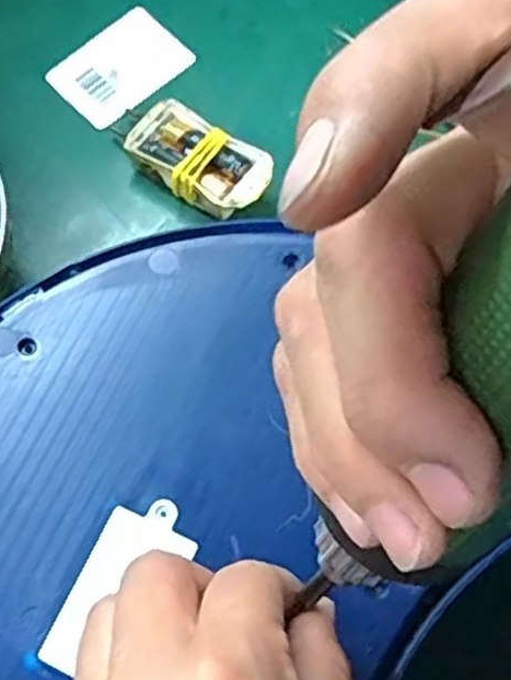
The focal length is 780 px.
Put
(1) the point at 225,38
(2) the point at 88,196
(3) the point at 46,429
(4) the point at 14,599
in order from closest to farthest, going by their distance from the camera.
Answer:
(4) the point at 14,599 < (3) the point at 46,429 < (2) the point at 88,196 < (1) the point at 225,38

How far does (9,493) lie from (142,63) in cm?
26.4

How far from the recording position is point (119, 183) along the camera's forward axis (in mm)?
413

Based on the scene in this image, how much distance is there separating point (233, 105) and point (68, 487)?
0.26 metres

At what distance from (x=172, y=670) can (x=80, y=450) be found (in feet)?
0.42

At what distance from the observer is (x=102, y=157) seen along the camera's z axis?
416 mm

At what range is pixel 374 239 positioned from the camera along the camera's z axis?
0.425 feet

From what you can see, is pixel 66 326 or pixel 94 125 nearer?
pixel 66 326

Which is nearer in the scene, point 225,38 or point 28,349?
point 28,349

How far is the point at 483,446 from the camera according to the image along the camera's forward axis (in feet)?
0.42

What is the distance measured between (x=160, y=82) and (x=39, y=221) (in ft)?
0.34

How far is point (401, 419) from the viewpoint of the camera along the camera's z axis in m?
0.13

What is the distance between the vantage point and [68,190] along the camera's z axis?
1.346ft

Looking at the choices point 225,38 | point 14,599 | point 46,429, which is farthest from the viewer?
point 225,38

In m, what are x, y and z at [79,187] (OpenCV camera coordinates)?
(-0.092, -0.079, 0.411)

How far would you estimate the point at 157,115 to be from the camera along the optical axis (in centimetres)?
40.7

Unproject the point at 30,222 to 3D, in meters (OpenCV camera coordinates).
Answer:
(-0.116, -0.060, 0.401)

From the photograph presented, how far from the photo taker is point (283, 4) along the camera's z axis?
473 mm

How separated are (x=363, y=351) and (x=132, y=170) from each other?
310mm

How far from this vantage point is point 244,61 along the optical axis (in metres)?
0.46

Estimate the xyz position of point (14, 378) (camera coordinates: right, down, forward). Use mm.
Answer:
(-92, 15, 292)

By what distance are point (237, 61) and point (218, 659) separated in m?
0.37

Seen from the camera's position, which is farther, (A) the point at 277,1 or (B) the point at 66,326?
(A) the point at 277,1
